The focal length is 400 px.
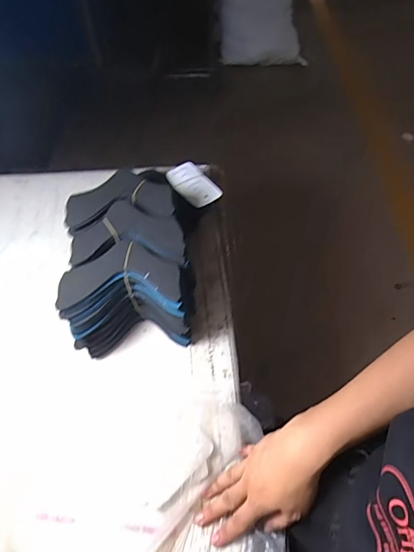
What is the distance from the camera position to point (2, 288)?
2.275 ft

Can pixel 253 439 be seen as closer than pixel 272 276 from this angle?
Yes

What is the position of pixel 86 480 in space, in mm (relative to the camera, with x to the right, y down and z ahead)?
(-159, 270, 528)

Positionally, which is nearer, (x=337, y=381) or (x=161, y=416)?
(x=161, y=416)

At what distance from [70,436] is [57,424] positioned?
2.5cm

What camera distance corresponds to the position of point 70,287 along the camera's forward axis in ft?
1.62

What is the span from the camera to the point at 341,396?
415 millimetres

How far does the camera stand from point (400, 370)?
394 mm

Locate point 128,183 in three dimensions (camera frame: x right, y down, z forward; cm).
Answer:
(-11.8, -14.0, 60.4)

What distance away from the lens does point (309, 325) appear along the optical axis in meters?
1.81

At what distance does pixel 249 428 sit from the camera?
0.52 m

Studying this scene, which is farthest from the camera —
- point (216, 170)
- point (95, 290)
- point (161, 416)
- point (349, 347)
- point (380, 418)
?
point (349, 347)

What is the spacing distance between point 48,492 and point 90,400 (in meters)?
0.12

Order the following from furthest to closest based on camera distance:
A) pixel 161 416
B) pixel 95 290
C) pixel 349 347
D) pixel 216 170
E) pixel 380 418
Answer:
pixel 349 347 > pixel 216 170 > pixel 161 416 > pixel 95 290 > pixel 380 418

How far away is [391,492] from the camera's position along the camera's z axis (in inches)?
11.02

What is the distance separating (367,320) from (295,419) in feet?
4.59

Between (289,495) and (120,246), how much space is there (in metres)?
0.36

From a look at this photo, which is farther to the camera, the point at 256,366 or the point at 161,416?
the point at 256,366

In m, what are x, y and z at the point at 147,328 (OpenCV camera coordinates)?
(-0.095, 0.084, 0.642)

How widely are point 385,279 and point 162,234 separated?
1.45 m

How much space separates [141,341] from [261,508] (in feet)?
0.96

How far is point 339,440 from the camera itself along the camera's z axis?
15.54 inches

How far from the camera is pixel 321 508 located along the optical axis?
414mm
